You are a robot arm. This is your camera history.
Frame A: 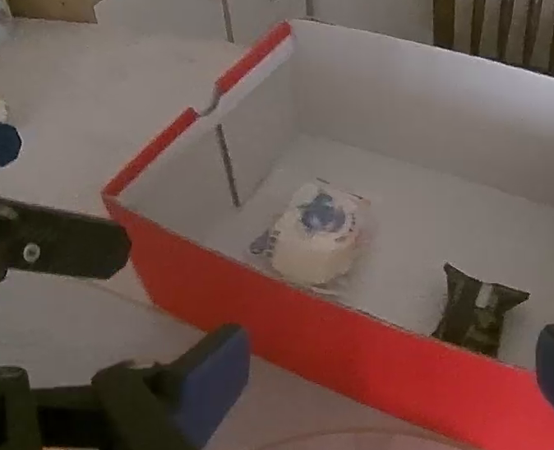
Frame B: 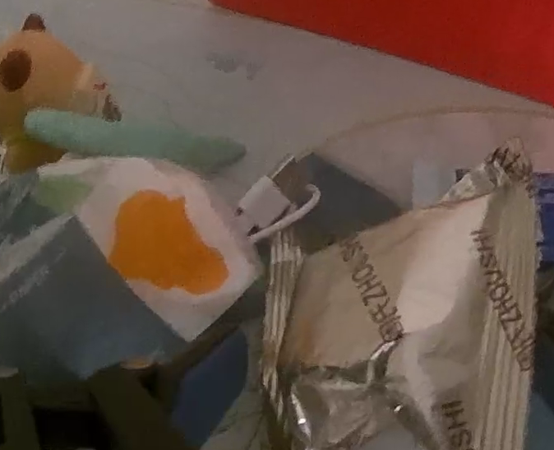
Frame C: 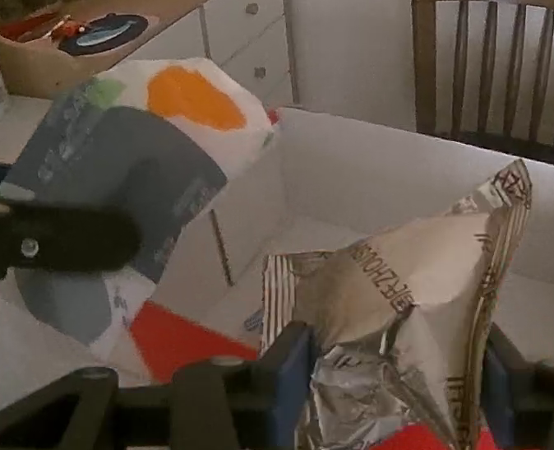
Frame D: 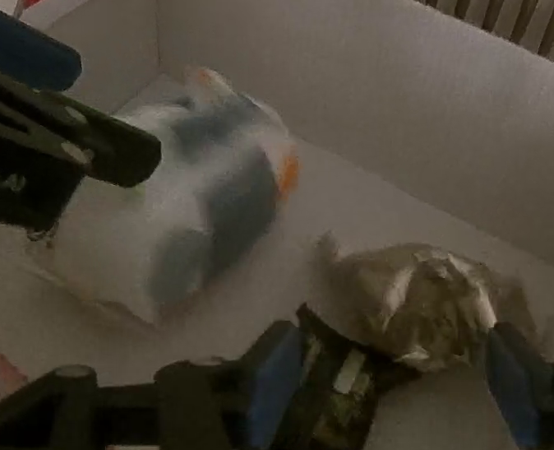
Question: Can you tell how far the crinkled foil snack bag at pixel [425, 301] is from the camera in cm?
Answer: Looking through the camera, the crinkled foil snack bag at pixel [425, 301] is about 22.8 centimeters away.

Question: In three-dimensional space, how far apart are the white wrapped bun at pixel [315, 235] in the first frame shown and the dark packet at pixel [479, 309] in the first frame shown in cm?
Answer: Measured in 3D, the distance from the white wrapped bun at pixel [315, 235] in the first frame shown to the dark packet at pixel [479, 309] in the first frame shown is 11.0 centimeters.

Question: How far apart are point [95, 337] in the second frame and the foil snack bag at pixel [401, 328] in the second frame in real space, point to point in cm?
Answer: The straight-line distance between point [95, 337] in the second frame and the foil snack bag at pixel [401, 328] in the second frame is 7.9 centimeters.

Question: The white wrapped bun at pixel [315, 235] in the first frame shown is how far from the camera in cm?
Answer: Along the camera's viewing axis, the white wrapped bun at pixel [315, 235] in the first frame shown is 38.1 centimeters out.

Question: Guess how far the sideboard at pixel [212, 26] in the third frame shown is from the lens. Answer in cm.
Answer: From the look of it, the sideboard at pixel [212, 26] in the third frame shown is 100.4 centimeters from the camera.

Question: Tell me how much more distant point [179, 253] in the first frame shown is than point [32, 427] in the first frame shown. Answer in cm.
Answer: Behind point [32, 427] in the first frame shown, at a greater camera distance, sits point [179, 253] in the first frame shown, by 24.8 centimeters.

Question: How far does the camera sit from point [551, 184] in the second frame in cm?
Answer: The range from the camera to point [551, 184] in the second frame is 20.9 centimeters.

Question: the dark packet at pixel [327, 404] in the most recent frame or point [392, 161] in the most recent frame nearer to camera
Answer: Measured from the camera, the closer of the dark packet at pixel [327, 404] in the most recent frame and point [392, 161] in the most recent frame is the dark packet at pixel [327, 404] in the most recent frame.

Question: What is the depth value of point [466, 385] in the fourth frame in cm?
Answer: Point [466, 385] in the fourth frame is at a depth of 24.8 centimeters.

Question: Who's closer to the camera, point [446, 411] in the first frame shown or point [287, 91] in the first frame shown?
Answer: Depth-wise, of point [446, 411] in the first frame shown and point [287, 91] in the first frame shown, the nearer is point [446, 411] in the first frame shown.

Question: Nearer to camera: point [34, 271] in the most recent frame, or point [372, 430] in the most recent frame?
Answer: Of point [34, 271] in the most recent frame and point [372, 430] in the most recent frame, nearest the camera position is point [372, 430] in the most recent frame.

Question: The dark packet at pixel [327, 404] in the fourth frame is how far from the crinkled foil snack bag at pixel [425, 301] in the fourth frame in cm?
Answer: Going straight from the crinkled foil snack bag at pixel [425, 301] in the fourth frame to the dark packet at pixel [327, 404] in the fourth frame covers 5.4 centimeters.

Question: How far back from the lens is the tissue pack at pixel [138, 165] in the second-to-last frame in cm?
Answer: The distance from the camera to the tissue pack at pixel [138, 165] in the second-to-last frame is 18.6 centimeters.

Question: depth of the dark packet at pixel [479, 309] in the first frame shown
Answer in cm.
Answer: In camera coordinates, the dark packet at pixel [479, 309] in the first frame shown has a depth of 33.9 centimeters.

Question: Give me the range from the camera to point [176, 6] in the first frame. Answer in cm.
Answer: Point [176, 6] in the first frame is at a depth of 88.3 centimeters.

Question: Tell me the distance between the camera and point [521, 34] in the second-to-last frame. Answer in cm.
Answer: Measured from the camera, point [521, 34] in the second-to-last frame is 103.6 centimeters away.

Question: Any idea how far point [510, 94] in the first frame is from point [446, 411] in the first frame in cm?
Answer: Going straight from point [510, 94] in the first frame to point [446, 411] in the first frame covers 21.4 centimeters.

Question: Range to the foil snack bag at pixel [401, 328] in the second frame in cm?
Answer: The photo places the foil snack bag at pixel [401, 328] in the second frame at a depth of 14.4 centimeters.

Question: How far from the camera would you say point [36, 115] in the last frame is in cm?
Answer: The depth of point [36, 115] in the last frame is 12.4 centimeters.

